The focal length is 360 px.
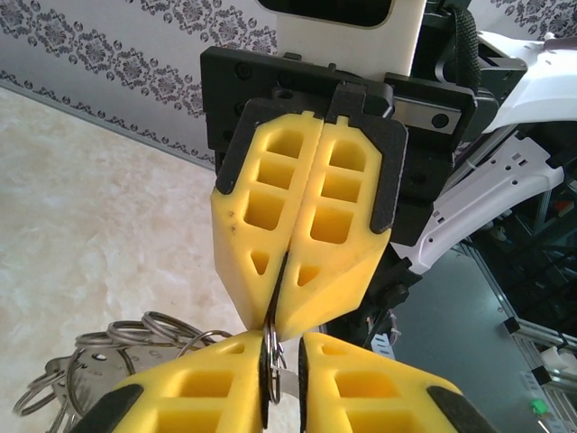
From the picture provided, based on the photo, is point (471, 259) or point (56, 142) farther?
point (471, 259)

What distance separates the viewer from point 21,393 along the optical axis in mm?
291

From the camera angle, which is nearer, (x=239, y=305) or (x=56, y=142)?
(x=239, y=305)

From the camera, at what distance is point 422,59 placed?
203 millimetres

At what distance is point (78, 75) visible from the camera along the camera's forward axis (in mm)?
598

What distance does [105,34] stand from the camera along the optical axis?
559 mm

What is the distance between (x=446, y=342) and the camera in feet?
2.062

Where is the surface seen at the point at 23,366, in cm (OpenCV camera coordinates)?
(-22.5, 12.8, 30.5)

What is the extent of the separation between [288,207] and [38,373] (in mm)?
329

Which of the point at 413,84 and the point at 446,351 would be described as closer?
the point at 413,84

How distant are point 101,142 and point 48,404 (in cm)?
38.2

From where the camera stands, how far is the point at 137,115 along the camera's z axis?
653 millimetres

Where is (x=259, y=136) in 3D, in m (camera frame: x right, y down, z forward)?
(-0.007, -0.025, 0.107)

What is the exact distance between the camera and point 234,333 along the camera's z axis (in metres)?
0.431

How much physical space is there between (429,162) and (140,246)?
1.298 ft

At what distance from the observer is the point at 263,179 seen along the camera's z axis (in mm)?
106

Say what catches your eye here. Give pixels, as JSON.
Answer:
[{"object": "keyring", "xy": [270, 354]}]

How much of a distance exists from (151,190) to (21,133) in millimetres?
185
